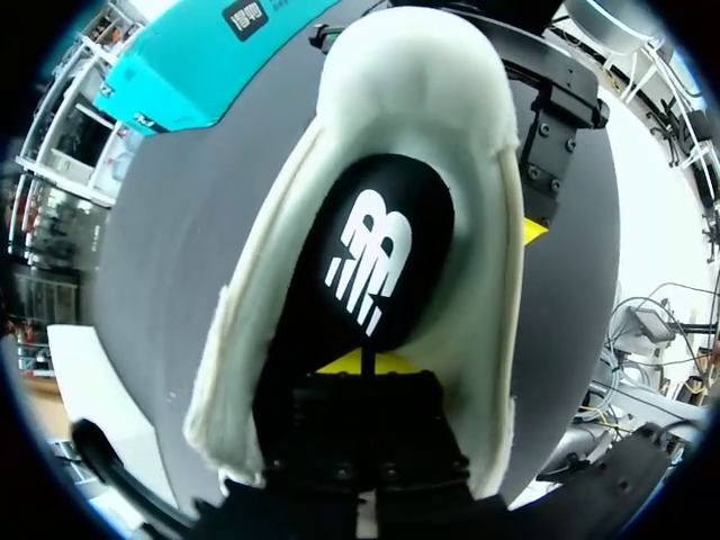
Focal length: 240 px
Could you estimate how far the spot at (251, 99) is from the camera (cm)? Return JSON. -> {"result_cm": 18.6}
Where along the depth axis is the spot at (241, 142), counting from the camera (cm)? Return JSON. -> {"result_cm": 17.6}
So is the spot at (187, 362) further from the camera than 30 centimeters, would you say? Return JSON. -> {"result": false}
